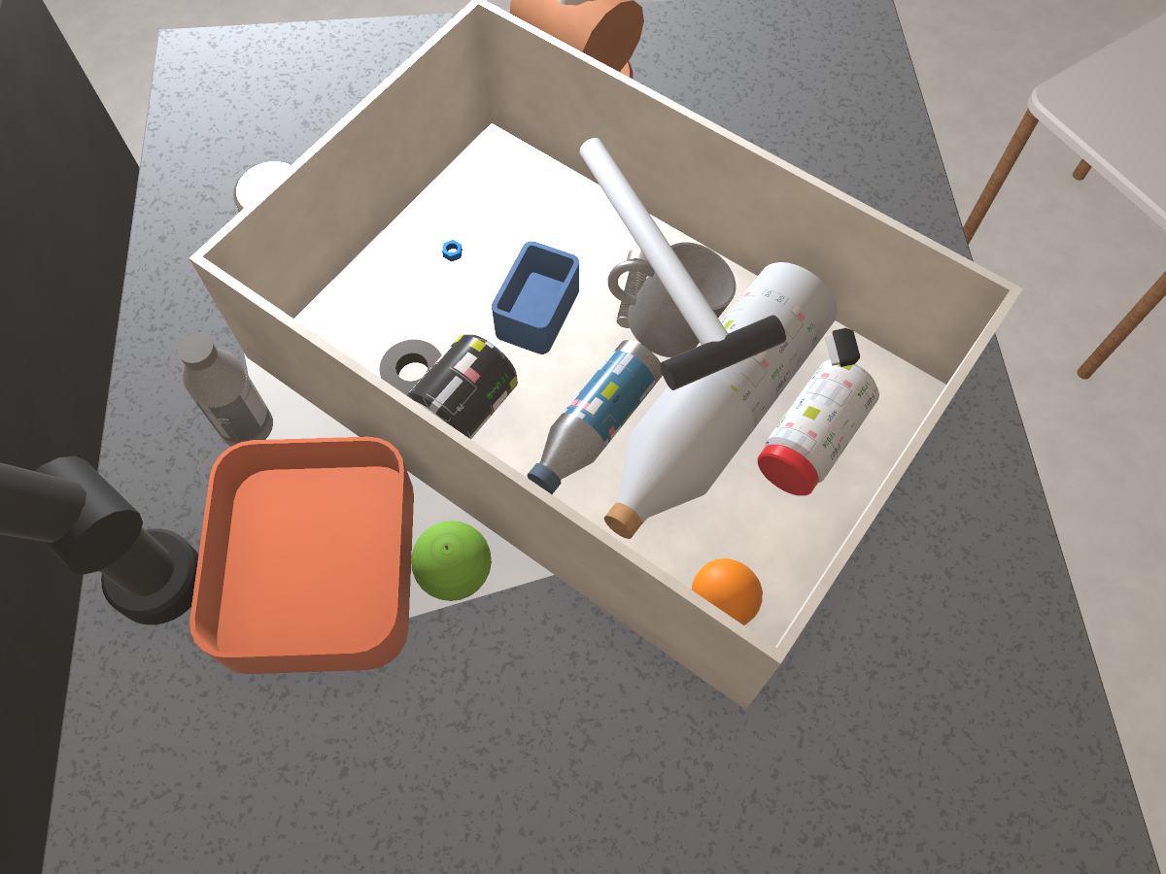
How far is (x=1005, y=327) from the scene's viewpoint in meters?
2.165

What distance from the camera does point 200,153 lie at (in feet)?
3.770

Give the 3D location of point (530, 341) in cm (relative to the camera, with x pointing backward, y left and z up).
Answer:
(-101.5, 5.3, 9.6)

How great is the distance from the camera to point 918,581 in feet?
3.050

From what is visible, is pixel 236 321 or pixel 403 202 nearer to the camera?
pixel 236 321

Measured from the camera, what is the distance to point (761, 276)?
0.990 meters

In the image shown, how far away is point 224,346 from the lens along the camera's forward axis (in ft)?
3.405

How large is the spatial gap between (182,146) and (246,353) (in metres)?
0.305

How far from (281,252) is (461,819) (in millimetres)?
545

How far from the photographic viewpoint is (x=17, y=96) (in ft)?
3.678

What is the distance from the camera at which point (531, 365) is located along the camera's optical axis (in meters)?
1.025

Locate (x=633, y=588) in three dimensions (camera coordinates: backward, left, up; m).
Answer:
(-0.808, -0.040, -0.121)

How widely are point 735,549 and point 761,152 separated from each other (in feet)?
1.205

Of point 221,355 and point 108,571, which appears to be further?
point 221,355

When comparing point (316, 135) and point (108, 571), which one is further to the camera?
point (316, 135)

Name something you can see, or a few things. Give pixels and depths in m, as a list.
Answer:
- bin (305, 556): 0.935 m
- jar (817, 427): 0.923 m

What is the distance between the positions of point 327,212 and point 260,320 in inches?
6.44

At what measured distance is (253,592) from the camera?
0.920m
